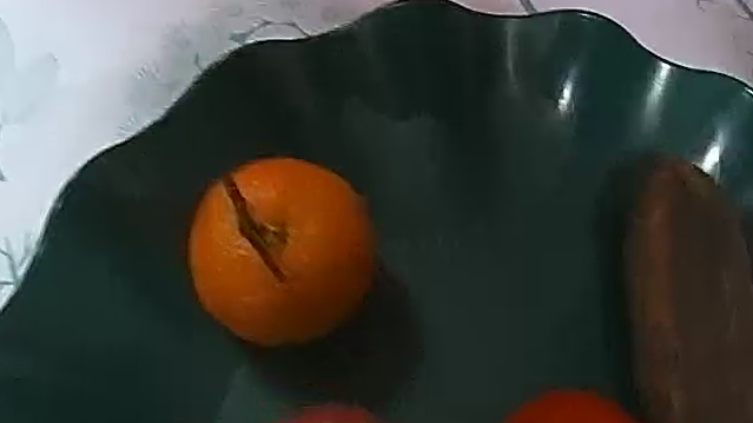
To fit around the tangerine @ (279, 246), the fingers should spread 3.8 cm.
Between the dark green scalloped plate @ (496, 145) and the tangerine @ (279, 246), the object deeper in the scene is the dark green scalloped plate.
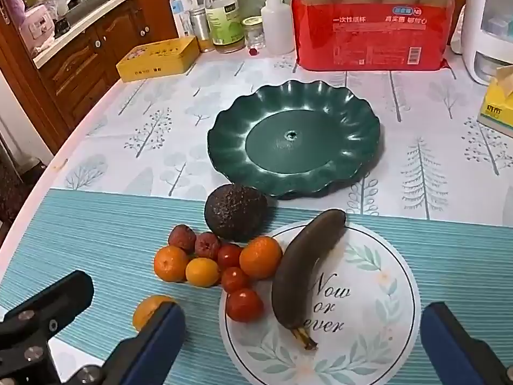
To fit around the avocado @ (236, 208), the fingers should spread 6.5 cm.
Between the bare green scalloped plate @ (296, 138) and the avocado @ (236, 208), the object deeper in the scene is the bare green scalloped plate.
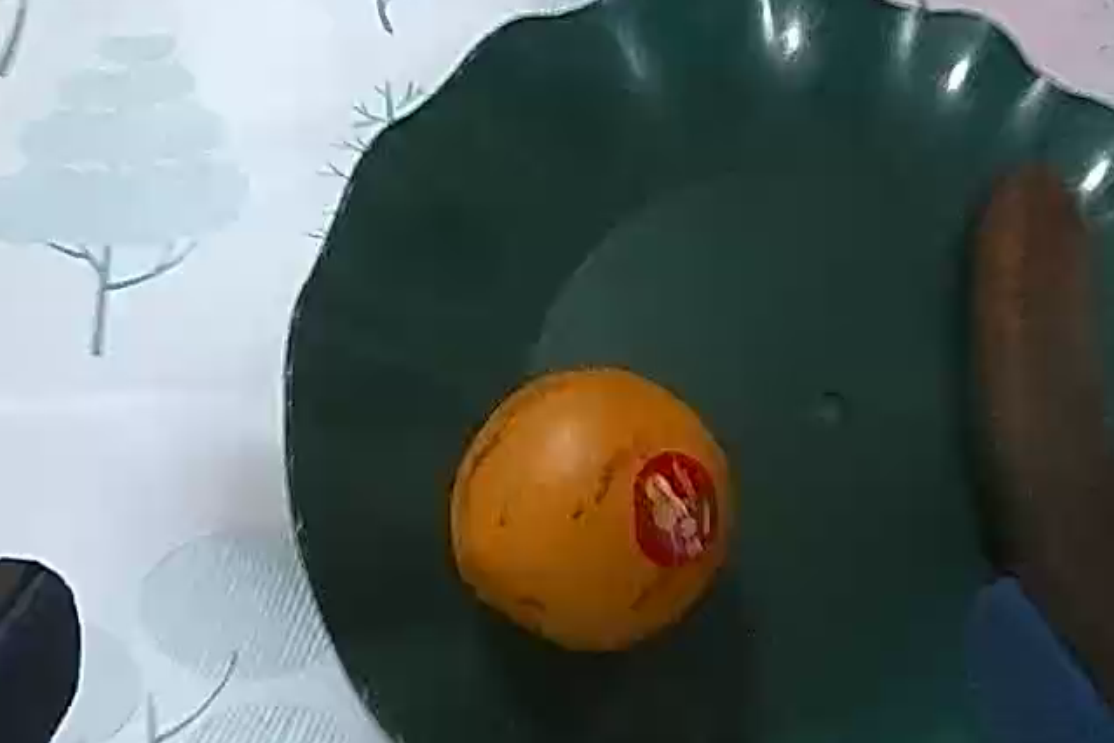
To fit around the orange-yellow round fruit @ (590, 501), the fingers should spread 4.9 cm.
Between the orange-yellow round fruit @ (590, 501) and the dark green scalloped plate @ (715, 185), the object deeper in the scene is the dark green scalloped plate.
